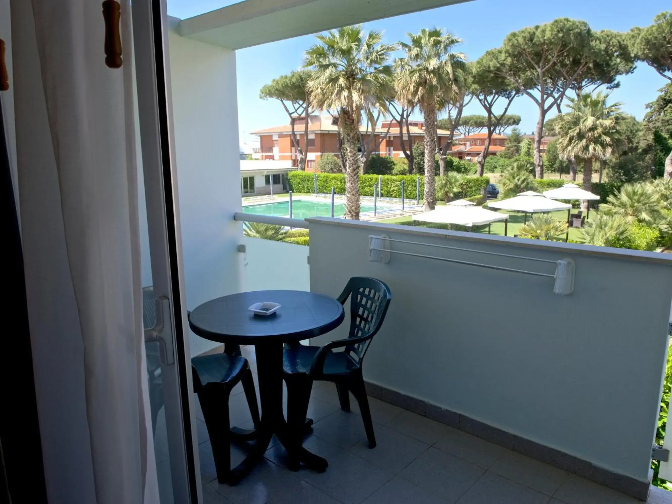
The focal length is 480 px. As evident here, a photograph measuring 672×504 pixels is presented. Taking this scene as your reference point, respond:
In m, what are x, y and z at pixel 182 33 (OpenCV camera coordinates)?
(-1.11, -1.57, 3.45)

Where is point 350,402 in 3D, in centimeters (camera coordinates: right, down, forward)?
(10, 96, 302)

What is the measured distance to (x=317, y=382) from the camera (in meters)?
3.32

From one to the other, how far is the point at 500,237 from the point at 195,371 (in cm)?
168

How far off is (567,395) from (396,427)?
947 mm

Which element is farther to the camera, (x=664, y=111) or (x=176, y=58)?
(x=664, y=111)

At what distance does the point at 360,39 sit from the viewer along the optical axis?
1300cm

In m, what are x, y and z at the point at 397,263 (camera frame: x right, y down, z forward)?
(0.38, 0.07, 2.89)

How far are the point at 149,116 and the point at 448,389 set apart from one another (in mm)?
2239

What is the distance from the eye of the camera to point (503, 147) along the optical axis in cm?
2229

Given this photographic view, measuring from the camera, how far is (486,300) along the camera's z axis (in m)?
2.53

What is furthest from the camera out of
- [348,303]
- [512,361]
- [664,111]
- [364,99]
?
[664,111]

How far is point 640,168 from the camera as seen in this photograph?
18.6 metres

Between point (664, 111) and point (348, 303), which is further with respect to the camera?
point (664, 111)

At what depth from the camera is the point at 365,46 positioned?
522 inches

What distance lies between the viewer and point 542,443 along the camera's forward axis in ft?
7.85

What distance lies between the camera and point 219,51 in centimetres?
377

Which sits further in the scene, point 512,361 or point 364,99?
point 364,99

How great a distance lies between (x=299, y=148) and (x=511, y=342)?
22.9 meters

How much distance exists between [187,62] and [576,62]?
19413 mm

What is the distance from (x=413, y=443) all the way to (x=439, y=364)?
18.5 inches

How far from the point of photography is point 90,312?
0.91 m

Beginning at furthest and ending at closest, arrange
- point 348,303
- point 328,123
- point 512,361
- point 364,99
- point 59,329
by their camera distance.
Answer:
point 328,123 → point 364,99 → point 348,303 → point 512,361 → point 59,329
